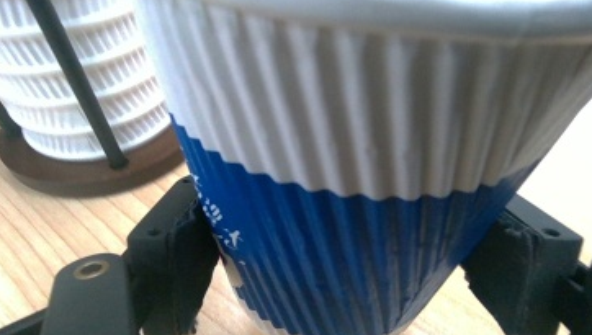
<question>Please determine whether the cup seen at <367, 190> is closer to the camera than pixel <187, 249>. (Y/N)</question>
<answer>Y</answer>
